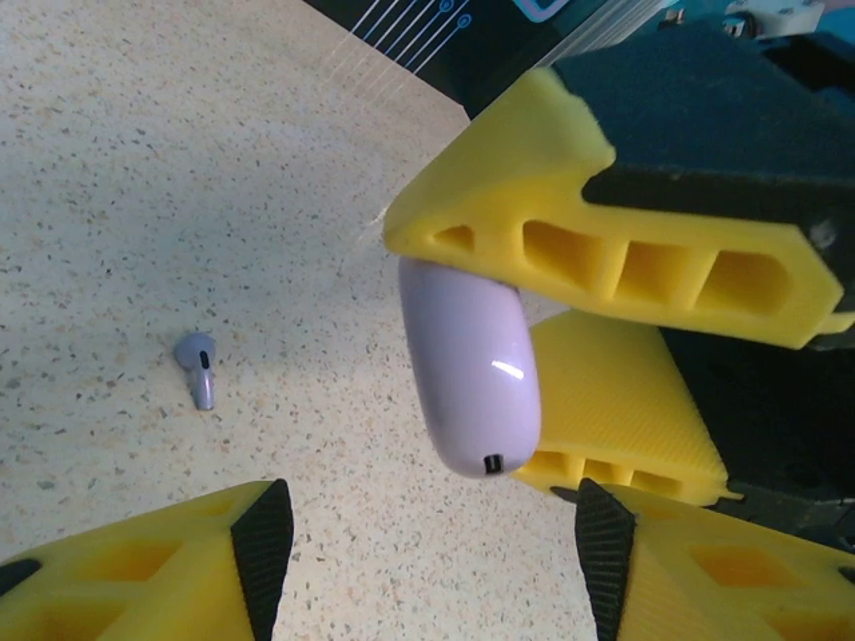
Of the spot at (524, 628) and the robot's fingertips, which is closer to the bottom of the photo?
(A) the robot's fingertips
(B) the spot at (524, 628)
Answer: B
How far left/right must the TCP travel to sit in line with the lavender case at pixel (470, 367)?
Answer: Right 0.6 centimeters.
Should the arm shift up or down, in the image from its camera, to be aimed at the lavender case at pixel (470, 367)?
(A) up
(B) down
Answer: A
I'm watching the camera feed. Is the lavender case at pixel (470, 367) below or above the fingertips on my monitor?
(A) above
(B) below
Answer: A
